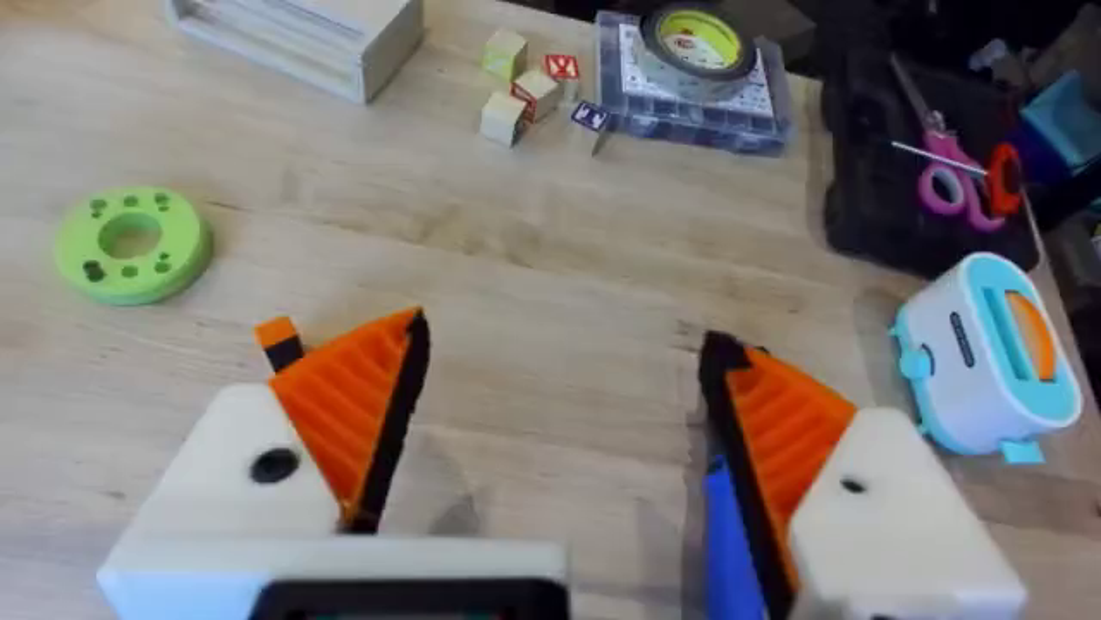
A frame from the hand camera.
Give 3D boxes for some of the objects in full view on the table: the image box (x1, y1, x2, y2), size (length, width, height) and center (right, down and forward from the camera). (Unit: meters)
1. green plastic disc: [55, 188, 212, 305], [0.088, 0.086, 0.021], [-0.280, -0.041, 0.431] m
2. blue plastic object: [900, 348, 932, 381], [0.023, 0.010, 0.040], [0.279, 0.047, 0.492] m
3. wooden letter block: [480, 91, 526, 146], [0.033, 0.026, 0.032], [-0.041, -0.161, 0.541] m
4. wooden letter block: [571, 102, 609, 155], [0.030, 0.027, 0.031], [0.033, -0.159, 0.557] m
5. wooden letter block: [511, 69, 563, 122], [0.036, 0.033, 0.032], [-0.015, -0.188, 0.562] m

